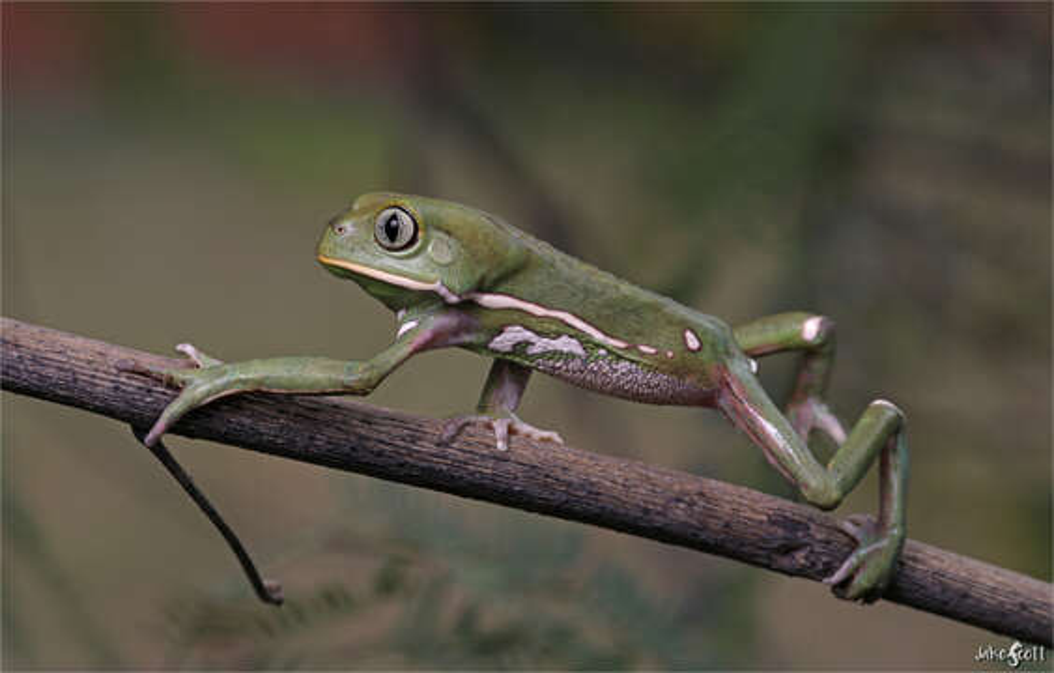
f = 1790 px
Operator: need distance the frog @ (580, 350) to the spot at pixel (789, 152)
Answer in centimetres. Digits only.
Robot: 9.6
Operator: need distance the spot at pixel (475, 311) to the spot at pixel (709, 354)
Answer in centimetres. Digits only.
Robot: 3.7
Operator: What is the distance between the camera and the frog @ (580, 350), in centimetres? Digits only.
Robot: 26.7
